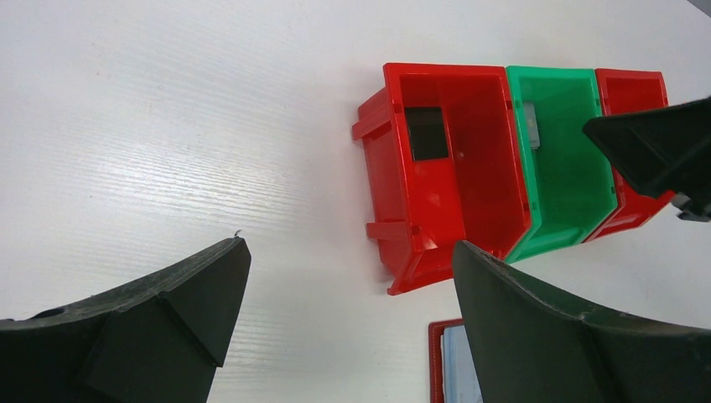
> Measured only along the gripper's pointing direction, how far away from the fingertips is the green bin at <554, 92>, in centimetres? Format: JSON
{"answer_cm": 25.4}
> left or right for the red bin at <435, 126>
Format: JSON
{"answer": "right"}
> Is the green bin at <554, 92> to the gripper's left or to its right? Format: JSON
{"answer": "right"}
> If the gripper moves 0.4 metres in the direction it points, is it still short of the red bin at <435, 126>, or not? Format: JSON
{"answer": false}
